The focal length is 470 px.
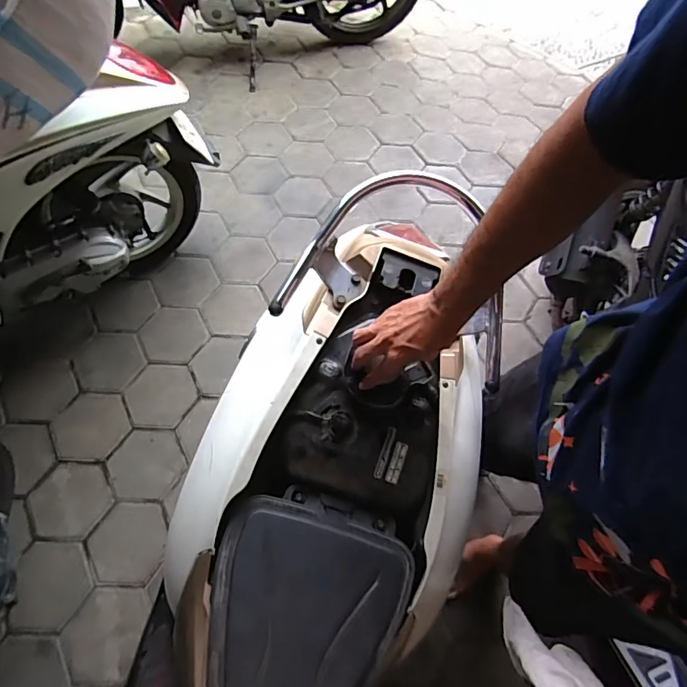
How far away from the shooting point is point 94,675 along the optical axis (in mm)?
1055

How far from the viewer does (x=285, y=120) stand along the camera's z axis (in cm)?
201.6

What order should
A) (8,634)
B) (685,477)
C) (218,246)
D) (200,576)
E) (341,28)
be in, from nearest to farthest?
(685,477) → (200,576) → (8,634) → (218,246) → (341,28)

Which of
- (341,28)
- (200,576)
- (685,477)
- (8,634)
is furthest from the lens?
(341,28)

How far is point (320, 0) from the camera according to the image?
79.14 inches

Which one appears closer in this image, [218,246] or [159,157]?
[159,157]

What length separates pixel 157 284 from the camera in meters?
1.574

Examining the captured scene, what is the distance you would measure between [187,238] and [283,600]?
4.367 ft

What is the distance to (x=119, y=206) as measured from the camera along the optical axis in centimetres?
134.8

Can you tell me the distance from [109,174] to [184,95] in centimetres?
29.6

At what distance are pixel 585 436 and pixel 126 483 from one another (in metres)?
1.187

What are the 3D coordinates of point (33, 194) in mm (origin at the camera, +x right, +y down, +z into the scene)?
(-663, -316, 1050)

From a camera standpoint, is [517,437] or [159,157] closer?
[517,437]

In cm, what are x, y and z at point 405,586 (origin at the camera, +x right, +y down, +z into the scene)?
(8.3, 32.4, 61.1)

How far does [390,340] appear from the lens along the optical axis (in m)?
0.577

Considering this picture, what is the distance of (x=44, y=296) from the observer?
1278mm

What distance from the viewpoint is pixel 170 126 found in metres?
1.212

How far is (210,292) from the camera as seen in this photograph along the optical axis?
156.4 centimetres

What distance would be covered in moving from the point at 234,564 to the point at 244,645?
9.0 cm

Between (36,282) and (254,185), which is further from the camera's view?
(254,185)

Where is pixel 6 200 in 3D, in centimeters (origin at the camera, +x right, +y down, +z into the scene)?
(-70.3, -29.6, 102.5)

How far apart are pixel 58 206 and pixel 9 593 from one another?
35.00 inches

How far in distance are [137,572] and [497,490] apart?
0.960 metres
